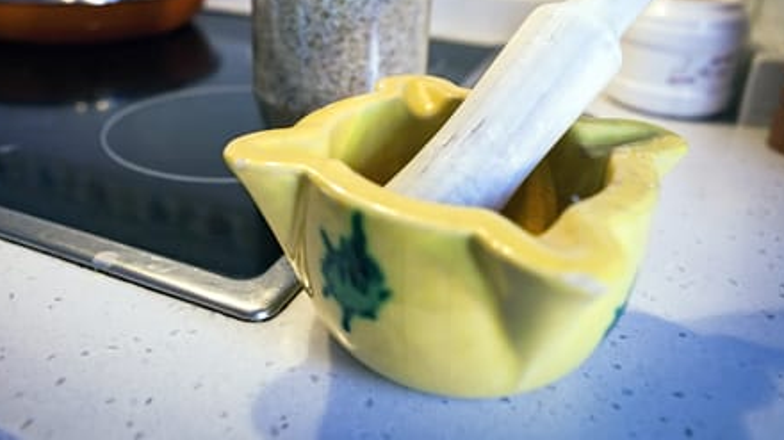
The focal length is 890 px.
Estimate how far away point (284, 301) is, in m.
0.346
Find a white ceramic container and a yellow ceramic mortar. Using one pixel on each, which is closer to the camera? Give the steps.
White ceramic container: pixel (683, 54), depth ≈ 53.2 cm
Yellow ceramic mortar: pixel (457, 255), depth ≈ 26.4 cm
Depths: 26.4 < 53.2
Closer to the camera: yellow ceramic mortar
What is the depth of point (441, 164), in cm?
31.6
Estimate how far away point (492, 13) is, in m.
0.692
